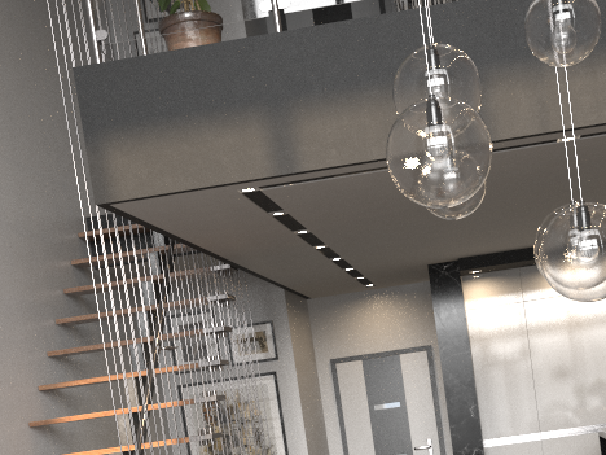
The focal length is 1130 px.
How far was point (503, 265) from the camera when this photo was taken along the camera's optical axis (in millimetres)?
9309

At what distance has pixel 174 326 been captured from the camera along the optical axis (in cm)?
995

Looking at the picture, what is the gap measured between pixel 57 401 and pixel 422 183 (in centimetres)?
549

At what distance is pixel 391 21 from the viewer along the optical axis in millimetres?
5227

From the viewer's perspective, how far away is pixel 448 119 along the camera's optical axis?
2518 millimetres

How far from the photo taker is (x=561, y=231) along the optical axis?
2727 millimetres

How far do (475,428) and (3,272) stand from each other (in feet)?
13.3

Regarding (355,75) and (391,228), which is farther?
(391,228)

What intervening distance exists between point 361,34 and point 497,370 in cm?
497

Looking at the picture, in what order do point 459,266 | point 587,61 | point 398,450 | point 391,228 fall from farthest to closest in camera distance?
point 398,450 → point 459,266 → point 391,228 → point 587,61

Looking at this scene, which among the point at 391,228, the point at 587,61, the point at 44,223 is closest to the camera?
the point at 587,61

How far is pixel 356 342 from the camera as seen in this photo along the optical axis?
1089 cm

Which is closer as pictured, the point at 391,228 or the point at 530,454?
the point at 391,228

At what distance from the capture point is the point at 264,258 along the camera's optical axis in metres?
7.82

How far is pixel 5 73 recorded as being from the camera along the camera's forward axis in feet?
26.0

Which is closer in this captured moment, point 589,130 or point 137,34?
point 589,130

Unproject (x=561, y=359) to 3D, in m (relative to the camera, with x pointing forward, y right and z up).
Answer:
(9.51, 2.18, -1.08)

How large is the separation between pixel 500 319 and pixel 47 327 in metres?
3.89

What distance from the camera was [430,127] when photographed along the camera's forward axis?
2.51 m

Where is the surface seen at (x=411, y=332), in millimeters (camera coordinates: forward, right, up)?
(10815, 1018, -967)

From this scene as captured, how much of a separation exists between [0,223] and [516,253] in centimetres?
405

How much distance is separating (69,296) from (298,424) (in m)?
2.47

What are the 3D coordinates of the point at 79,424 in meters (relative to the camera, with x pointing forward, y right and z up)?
(7.83, -1.54, -1.33)
